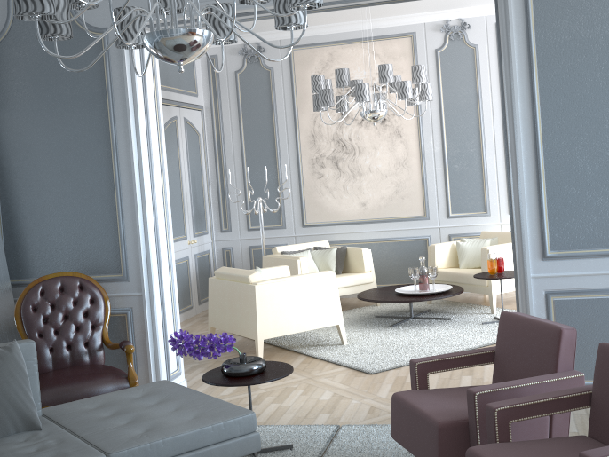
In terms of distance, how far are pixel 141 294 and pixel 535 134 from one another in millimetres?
2333

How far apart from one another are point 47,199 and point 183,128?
3.14 m

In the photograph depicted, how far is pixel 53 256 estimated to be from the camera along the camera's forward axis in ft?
15.3

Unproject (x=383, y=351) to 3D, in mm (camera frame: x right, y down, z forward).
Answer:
(542, 847, 5439)

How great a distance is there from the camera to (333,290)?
574 cm

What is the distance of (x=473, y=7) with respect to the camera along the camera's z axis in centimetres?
736

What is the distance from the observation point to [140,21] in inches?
114

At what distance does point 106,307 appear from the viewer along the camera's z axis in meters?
4.48

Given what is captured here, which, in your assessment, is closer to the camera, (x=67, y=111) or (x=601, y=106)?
(x=601, y=106)

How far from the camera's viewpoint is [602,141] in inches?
152

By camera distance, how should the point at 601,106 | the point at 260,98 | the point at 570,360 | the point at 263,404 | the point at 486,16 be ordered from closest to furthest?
the point at 570,360
the point at 601,106
the point at 263,404
the point at 486,16
the point at 260,98

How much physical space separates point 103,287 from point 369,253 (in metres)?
3.20

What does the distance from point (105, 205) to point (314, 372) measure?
5.56 feet

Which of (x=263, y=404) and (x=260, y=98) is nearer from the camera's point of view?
(x=263, y=404)

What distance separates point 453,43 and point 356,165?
1.52 meters

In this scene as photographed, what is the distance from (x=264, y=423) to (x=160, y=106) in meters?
1.96

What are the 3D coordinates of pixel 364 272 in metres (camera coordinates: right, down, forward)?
(0.55, 0.41, 7.22)

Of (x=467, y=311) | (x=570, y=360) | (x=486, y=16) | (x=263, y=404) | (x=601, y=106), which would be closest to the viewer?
(x=570, y=360)

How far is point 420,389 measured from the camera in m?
3.24

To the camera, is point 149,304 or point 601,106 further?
point 149,304

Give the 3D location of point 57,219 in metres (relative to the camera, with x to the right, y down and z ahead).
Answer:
(-1.43, -0.05, 4.62)

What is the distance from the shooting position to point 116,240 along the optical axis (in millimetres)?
4539

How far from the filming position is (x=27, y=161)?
15.2 feet
